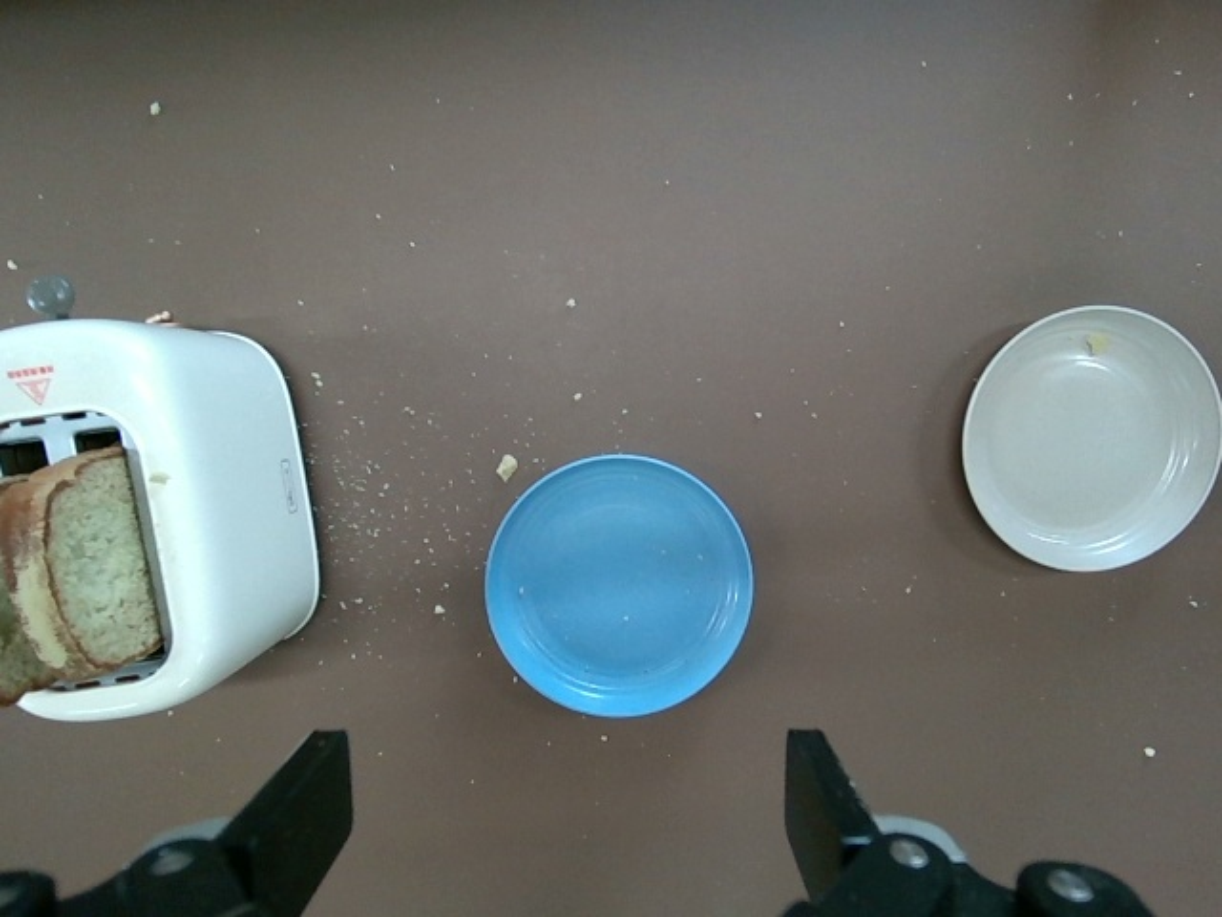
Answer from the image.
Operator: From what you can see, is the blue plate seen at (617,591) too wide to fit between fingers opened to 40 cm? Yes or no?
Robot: no
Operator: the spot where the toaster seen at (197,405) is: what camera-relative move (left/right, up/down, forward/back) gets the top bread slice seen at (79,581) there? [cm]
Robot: 2.1 cm right, 9.0 cm up, 6.3 cm forward
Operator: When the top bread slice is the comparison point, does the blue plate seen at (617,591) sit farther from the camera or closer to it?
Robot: farther
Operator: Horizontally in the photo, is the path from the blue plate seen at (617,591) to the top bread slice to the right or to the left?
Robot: left
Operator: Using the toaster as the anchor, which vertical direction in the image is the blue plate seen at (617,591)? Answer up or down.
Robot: down
